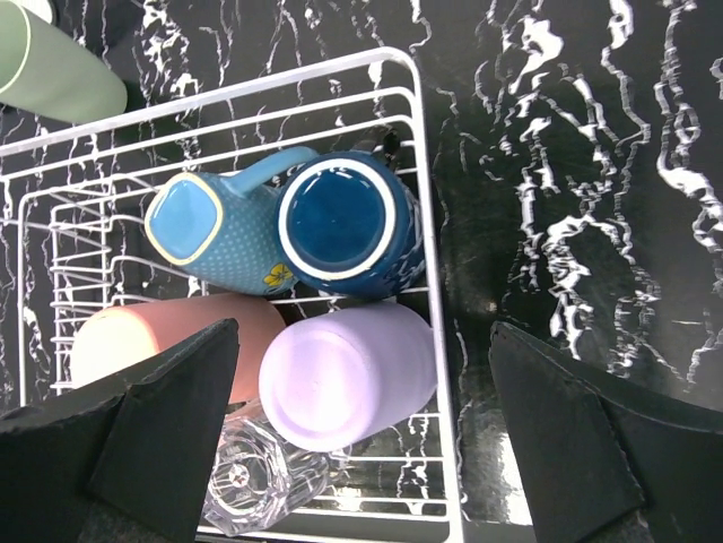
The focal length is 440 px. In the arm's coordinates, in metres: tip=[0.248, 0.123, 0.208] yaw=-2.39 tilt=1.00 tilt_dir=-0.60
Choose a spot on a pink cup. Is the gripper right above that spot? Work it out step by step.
Pink cup: at (347, 372)
Going straight down, the gripper lands at: (448, 323)
Error right in the picture ≈ -0.022 m
Error up in the picture ≈ -0.019 m
Picture right, in the arm's axes = (cos(yaw), sin(yaw)) = (cos(-2.39), sin(-2.39)) = (-0.731, -0.683)
Picture up, in the arm's axes = (-sin(yaw), cos(yaw)) = (0.683, -0.731)
Move = error right × picture right + error up × picture up = -0.022 × (-0.731, -0.683) + (-0.019) × (0.683, -0.731) = (0.003, 0.029) m
Target = tip + move = (0.248, 0.123) + (0.003, 0.029) = (0.251, 0.152) m
Length of the move = √(0.003² + 0.029²) = 0.029 m
Lined up (within 0.02 m)? 0.029 ≥ 0.02, so no
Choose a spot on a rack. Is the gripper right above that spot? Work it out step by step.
Rack: at (151, 146)
Going straight down, the gripper lands at: (448, 323)
Error right in the picture ≈ -0.276 m
Error up in the picture ≈ 0.172 m
Picture right, in the arm's axes = (cos(yaw), sin(yaw)) = (cos(-2.39), sin(-2.39)) = (-0.731, -0.683)
Picture up, in the arm's axes = (-sin(yaw), cos(yaw)) = (0.683, -0.731)
Move = error right × picture right + error up × picture up = -0.276 × (-0.731, -0.683) + 0.172 × (0.683, -0.731) = (0.319, 0.063) m
Target = tip + move = (0.248, 0.123) + (0.319, 0.063) = (0.567, 0.186) m
Length of the move = √(0.319² + 0.063²) = 0.325 m
Lined up (within 0.02 m)? 0.325 ≥ 0.02, so no
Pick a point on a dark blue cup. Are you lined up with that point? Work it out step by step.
Dark blue cup: at (347, 215)
Going straight down, the gripper lands at: (448, 323)
Error right in the picture ≈ -0.039 m
Error up in the picture ≈ 0.064 m
Picture right, in the arm's axes = (cos(yaw), sin(yaw)) = (cos(-2.39), sin(-2.39)) = (-0.731, -0.683)
Picture up, in the arm's axes = (-sin(yaw), cos(yaw)) = (0.683, -0.731)
Move = error right × picture right + error up × picture up = -0.039 × (-0.731, -0.683) + 0.064 × (0.683, -0.731) = (0.072, -0.020) m
Target = tip + move = (0.248, 0.123) + (0.072, -0.020) = (0.320, 0.103) m
Length of the move = √(0.072² + (-0.020)²) = 0.075 m
Lined up (within 0.02 m)? 0.075 ≥ 0.02, so no
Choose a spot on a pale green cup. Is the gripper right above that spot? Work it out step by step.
Pale green cup: at (51, 78)
Going straight down, the gripper lands at: (448, 323)
Error right in the picture ≈ -0.298 m
Error up in the picture ≈ 0.201 m
Picture right, in the arm's axes = (cos(yaw), sin(yaw)) = (cos(-2.39), sin(-2.39)) = (-0.731, -0.683)
Picture up, in the arm's axes = (-sin(yaw), cos(yaw)) = (0.683, -0.731)
Move = error right × picture right + error up × picture up = -0.298 × (-0.731, -0.683) + 0.201 × (0.683, -0.731) = (0.355, 0.057) m
Target = tip + move = (0.248, 0.123) + (0.355, 0.057) = (0.603, 0.180) m
Length of the move = √(0.355² + 0.057²) = 0.360 m
Lined up (within 0.02 m)? 0.360 ≥ 0.02, so no
